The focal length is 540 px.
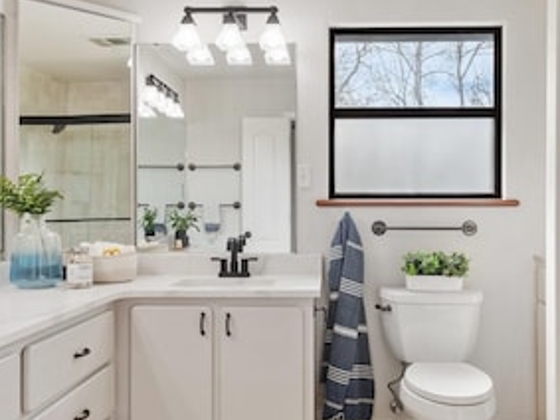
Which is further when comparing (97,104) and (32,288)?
(97,104)

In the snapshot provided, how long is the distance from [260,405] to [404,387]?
1.89 feet

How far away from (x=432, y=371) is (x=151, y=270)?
142 cm

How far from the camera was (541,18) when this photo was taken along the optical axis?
2574mm

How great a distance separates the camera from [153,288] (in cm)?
223

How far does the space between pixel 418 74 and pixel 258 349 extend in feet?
5.36

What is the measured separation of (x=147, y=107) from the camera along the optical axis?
2.71 metres

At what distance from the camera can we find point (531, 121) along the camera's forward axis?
2589 mm

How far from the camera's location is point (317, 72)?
2672 millimetres

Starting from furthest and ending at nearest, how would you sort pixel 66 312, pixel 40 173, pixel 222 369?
pixel 40 173, pixel 222 369, pixel 66 312

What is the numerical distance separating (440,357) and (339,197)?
0.91 meters

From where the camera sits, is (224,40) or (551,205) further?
(224,40)

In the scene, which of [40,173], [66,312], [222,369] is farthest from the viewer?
[40,173]

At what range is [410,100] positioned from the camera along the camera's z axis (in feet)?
9.12

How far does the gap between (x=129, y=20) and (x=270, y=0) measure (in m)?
0.70

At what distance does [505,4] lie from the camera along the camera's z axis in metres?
2.60

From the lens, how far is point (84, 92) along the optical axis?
2.63m

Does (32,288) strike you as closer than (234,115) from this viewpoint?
Yes

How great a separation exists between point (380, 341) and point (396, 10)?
1639 millimetres

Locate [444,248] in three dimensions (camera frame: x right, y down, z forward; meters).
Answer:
(0.82, 0.19, 2.62)

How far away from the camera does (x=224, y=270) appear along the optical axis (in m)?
2.60

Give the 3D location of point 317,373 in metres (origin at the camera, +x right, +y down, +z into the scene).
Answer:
(0.19, 0.81, 2.65)

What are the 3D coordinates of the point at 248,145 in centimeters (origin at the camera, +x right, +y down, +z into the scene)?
(-15, -32, 268)
